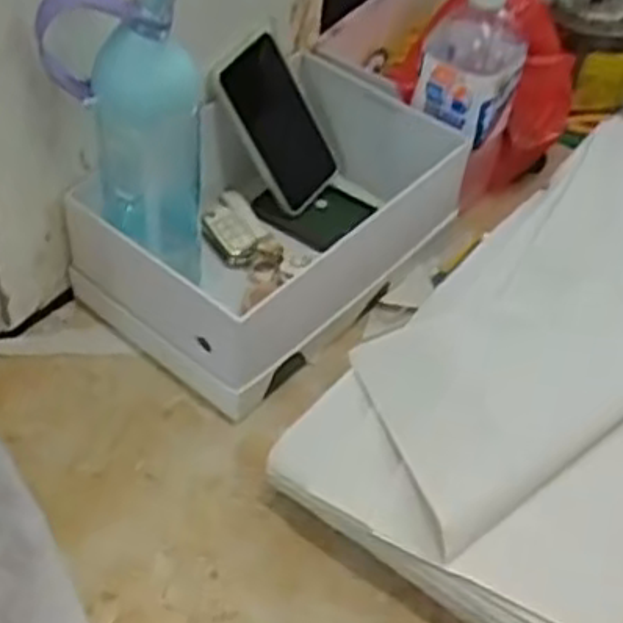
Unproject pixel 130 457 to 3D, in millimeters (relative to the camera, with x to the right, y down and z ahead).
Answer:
(-140, 113, 713)

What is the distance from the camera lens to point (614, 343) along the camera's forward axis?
2.451 feet

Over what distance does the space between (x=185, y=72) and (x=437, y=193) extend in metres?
0.257

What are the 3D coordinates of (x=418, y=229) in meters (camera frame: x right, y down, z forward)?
(0.093, -0.071, 0.827)

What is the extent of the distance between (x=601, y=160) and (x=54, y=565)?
0.579 metres

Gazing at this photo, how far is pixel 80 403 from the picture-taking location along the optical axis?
753 millimetres

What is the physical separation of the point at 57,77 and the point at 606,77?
0.596m

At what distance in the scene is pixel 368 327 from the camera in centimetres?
83.0

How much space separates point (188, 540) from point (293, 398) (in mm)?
151

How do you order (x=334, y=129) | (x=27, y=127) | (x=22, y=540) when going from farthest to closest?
(x=334, y=129)
(x=27, y=127)
(x=22, y=540)

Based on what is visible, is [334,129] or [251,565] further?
[334,129]

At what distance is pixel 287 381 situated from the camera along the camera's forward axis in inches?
29.86

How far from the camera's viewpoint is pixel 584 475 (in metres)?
0.674

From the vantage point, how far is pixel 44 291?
766mm

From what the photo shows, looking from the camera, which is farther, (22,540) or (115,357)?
(115,357)

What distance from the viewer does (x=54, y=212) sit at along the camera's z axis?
727 millimetres

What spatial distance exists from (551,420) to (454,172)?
0.752 feet

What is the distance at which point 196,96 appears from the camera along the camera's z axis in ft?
2.216

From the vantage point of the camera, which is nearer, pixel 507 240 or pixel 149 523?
pixel 149 523

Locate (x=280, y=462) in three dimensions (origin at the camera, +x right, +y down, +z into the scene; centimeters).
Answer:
(-2.2, 10.7, 66.1)

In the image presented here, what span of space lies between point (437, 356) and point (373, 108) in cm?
25.2

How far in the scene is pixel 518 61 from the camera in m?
0.835

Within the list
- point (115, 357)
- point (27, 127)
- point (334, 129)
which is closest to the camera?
point (27, 127)
